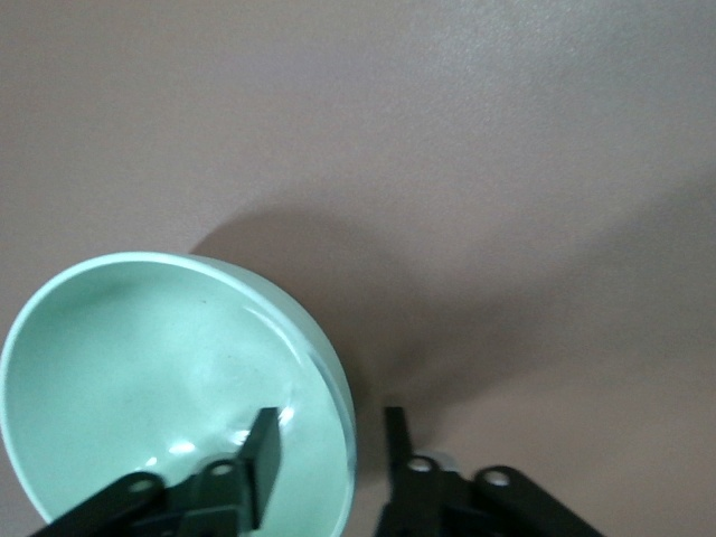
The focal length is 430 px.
What's the depth of the spot at 643,231 in this frame?
=> 0.161 meters.
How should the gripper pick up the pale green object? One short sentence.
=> Pinch its rim gently with one finger inside and one outside, then lift slowly.
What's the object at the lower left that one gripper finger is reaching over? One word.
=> Bowl
How far are the green bowl at 145,368 and the spot at 90,191 from each other?
=> 0.086 meters.
Estimate the distance between the camera and the green bowl at 145,368.
=> 0.181 meters.
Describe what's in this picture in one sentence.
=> A black two-finger gripper is positioned at the rim of a glossy pale green bowl on a plain greyish-beige surface, with shadows falling to the right.
